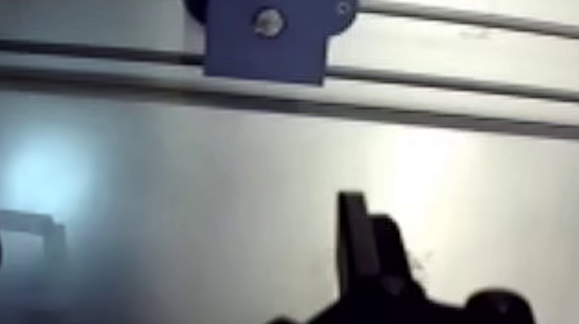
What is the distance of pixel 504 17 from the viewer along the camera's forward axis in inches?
19.22

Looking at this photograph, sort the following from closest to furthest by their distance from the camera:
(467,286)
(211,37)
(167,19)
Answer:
(211,37), (167,19), (467,286)

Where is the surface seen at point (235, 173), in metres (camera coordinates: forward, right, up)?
(0.525, -0.040, -0.008)

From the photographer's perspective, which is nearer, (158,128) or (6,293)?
(158,128)

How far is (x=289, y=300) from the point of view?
0.576 meters

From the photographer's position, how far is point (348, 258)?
5.53 inches

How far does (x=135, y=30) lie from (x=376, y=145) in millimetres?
192

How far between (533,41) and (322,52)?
17.3 centimetres

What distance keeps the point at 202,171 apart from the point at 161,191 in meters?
0.036

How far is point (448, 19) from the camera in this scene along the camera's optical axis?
0.489 meters

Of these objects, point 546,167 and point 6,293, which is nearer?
point 546,167

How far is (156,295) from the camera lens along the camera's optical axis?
1.878ft

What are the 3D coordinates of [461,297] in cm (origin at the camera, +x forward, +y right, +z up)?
(57.3, 14.3, -11.3)

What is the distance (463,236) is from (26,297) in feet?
1.209

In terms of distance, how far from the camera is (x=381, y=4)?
19.15 inches

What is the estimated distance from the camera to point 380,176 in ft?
1.729

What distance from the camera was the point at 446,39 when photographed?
19.33 inches

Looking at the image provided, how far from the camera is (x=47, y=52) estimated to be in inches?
19.59

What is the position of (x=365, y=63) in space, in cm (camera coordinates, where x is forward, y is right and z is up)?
(50.0, 5.4, 6.9)

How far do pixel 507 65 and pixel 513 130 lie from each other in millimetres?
50

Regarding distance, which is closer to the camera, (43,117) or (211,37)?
(211,37)

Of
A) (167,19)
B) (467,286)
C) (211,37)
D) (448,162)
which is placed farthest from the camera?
(467,286)

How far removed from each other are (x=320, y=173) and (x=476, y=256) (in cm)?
14.9
